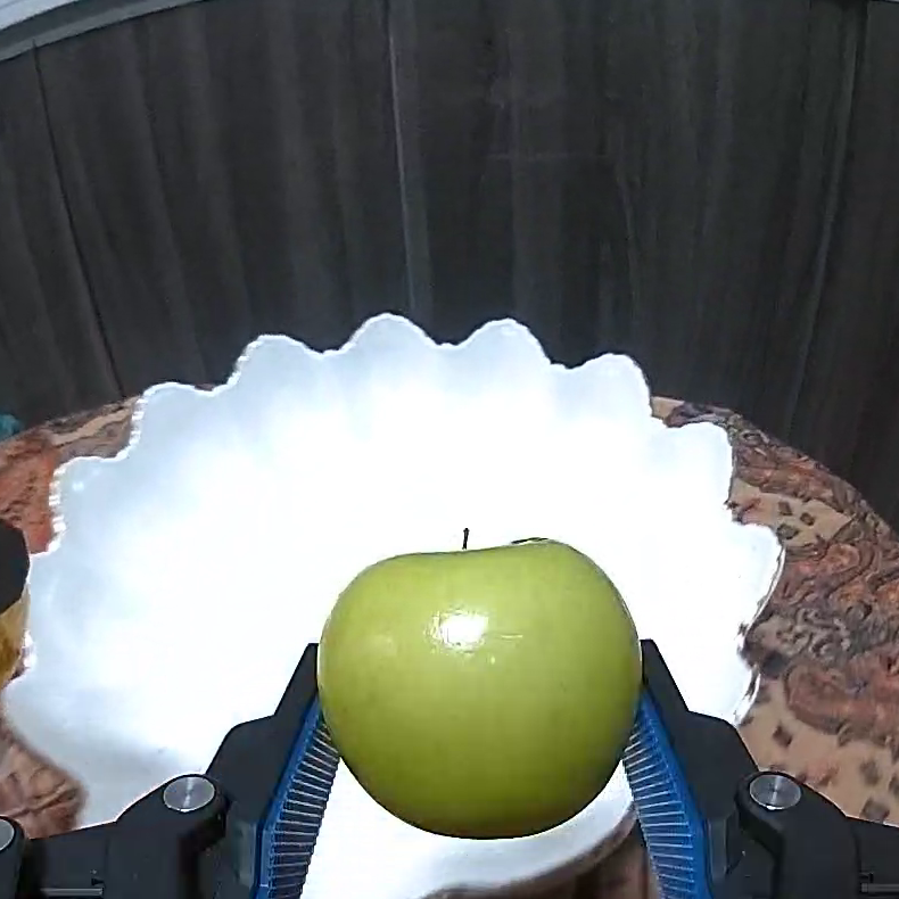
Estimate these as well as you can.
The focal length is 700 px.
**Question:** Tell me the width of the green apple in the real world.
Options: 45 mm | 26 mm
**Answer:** 45 mm

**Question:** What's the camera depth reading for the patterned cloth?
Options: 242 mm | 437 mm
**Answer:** 242 mm

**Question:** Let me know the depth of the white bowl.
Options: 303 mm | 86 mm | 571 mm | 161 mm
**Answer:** 303 mm

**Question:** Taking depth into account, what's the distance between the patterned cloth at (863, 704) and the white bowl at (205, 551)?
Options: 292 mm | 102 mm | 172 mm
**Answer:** 292 mm

